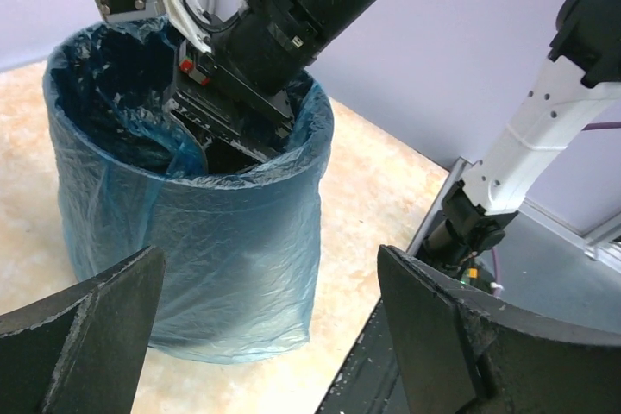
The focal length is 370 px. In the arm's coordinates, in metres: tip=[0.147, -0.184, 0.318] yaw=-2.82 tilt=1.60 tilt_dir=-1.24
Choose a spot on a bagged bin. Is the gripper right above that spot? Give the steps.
Bagged bin: pixel (232, 224)
Spot straight below the gripper: below the picture
Error right in the picture ≈ -0.008 m
Error up in the picture ≈ 0.075 m
Picture right, in the arm's axes = (cos(yaw), sin(yaw)) = (cos(-2.82), sin(-2.82)) = (-0.949, -0.316)
Picture up, in the arm's axes = (-sin(yaw), cos(yaw)) = (0.316, -0.949)
Move = error right · picture right + error up · picture up = -0.008 · (-0.949, -0.316) + 0.075 · (0.316, -0.949) = (0.031, -0.069) m
Target = tip + move = (0.147, -0.184) + (0.031, -0.069) = (0.178, -0.253) m
Length of the move = √(0.031² + (-0.069)²) = 0.076 m
Lined up (within 0.02 m)? 0.076 ≥ 0.02, so no
